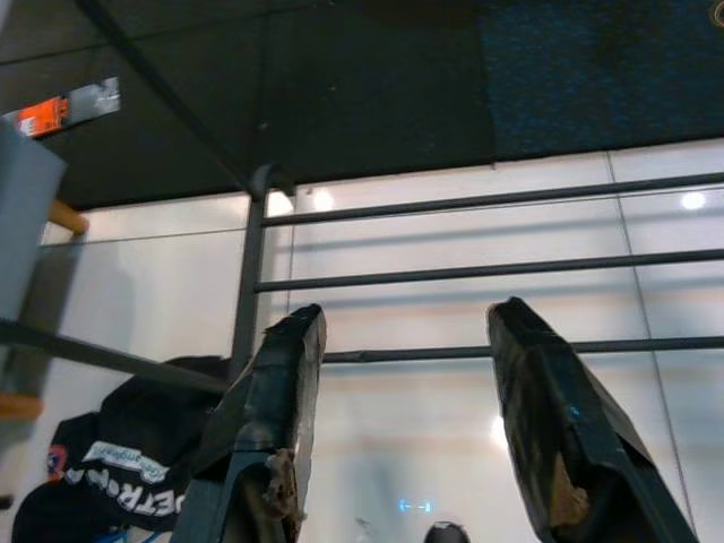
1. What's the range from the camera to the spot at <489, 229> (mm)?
roughly 694 mm
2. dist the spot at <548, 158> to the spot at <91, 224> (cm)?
roughly 82.7 cm
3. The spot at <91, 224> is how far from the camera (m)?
roughly 0.866 m
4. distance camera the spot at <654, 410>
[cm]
roughly 56.6 cm
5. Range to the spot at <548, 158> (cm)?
roughly 71.2 cm
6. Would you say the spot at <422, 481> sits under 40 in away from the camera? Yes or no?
yes
